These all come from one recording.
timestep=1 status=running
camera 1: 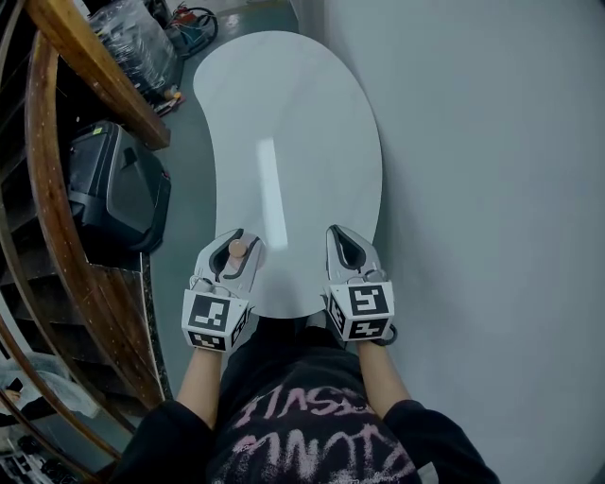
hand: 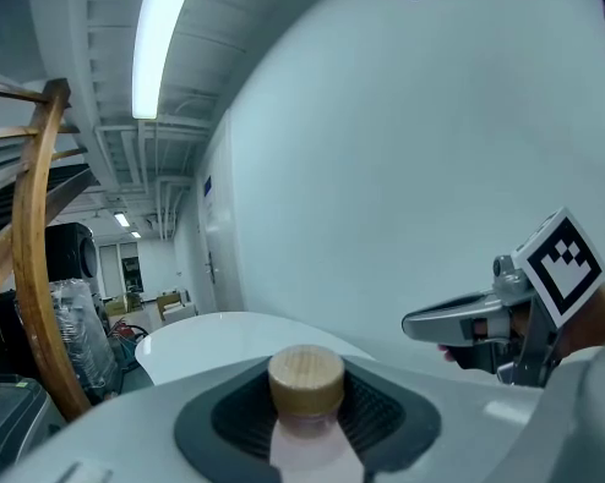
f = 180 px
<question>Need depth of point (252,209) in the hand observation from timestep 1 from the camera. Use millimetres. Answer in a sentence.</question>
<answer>From where the picture was taken, point (252,209) in the hand observation from timestep 1 is about 935 mm away.</answer>
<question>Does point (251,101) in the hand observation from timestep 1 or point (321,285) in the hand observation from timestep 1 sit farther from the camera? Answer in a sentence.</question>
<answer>Of the pair point (251,101) in the hand observation from timestep 1 and point (321,285) in the hand observation from timestep 1, the one farther out is point (251,101) in the hand observation from timestep 1.</answer>
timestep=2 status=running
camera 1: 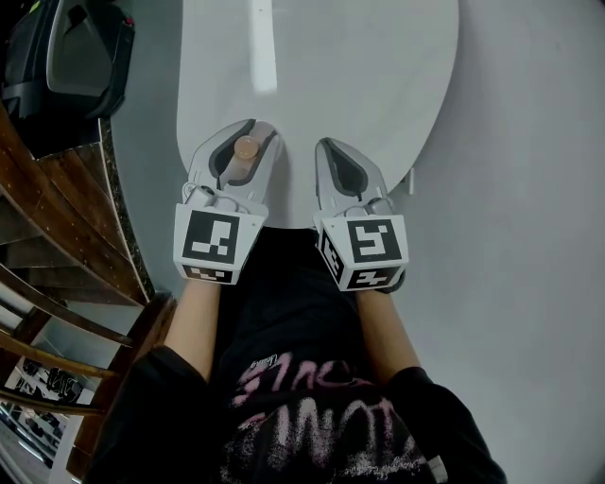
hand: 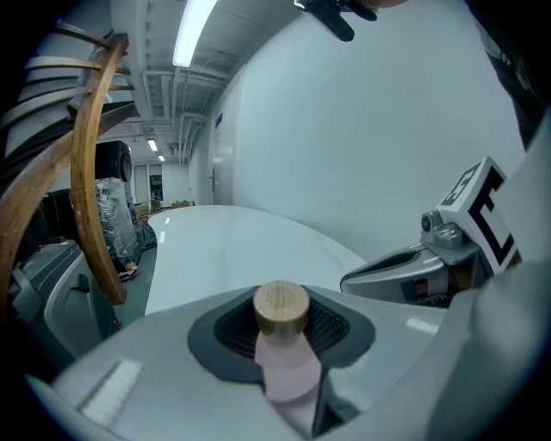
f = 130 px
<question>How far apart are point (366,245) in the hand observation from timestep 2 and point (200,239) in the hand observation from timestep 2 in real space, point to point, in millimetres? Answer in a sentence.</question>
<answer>Point (366,245) in the hand observation from timestep 2 and point (200,239) in the hand observation from timestep 2 are 521 mm apart.</answer>
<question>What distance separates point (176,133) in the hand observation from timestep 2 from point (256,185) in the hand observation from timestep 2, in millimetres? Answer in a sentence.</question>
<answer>The distance of point (176,133) in the hand observation from timestep 2 from point (256,185) in the hand observation from timestep 2 is about 3294 mm.</answer>
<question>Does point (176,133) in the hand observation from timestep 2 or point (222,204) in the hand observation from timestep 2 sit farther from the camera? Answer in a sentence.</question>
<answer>Between point (176,133) in the hand observation from timestep 2 and point (222,204) in the hand observation from timestep 2, the more distant from the lens is point (176,133) in the hand observation from timestep 2.</answer>
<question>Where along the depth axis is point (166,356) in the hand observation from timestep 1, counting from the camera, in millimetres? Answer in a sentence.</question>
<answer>Point (166,356) in the hand observation from timestep 1 appears at a camera distance of 467 mm.</answer>
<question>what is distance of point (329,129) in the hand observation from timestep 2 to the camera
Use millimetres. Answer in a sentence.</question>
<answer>In camera coordinates, point (329,129) in the hand observation from timestep 2 has a depth of 401 mm.</answer>
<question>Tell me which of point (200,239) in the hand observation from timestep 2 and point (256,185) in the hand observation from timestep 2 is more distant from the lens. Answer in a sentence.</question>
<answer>Of point (200,239) in the hand observation from timestep 2 and point (256,185) in the hand observation from timestep 2, the one sitting further away is point (256,185) in the hand observation from timestep 2.</answer>
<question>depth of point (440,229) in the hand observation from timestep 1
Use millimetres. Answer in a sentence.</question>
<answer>The depth at point (440,229) in the hand observation from timestep 1 is 339 mm.</answer>
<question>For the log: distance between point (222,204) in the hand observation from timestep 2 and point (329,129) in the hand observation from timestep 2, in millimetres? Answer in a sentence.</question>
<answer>Measured in 3D, the distance from point (222,204) in the hand observation from timestep 2 to point (329,129) in the hand observation from timestep 2 is 1301 mm.</answer>
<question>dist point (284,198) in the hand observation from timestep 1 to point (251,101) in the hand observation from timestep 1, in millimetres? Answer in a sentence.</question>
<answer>A string stretched from point (284,198) in the hand observation from timestep 1 to point (251,101) in the hand observation from timestep 1 would measure 679 mm.</answer>
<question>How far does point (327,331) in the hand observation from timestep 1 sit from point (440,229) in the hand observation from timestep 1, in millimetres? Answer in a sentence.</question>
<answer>The distance separating point (440,229) in the hand observation from timestep 1 and point (327,331) in the hand observation from timestep 1 is roughly 469 mm.</answer>
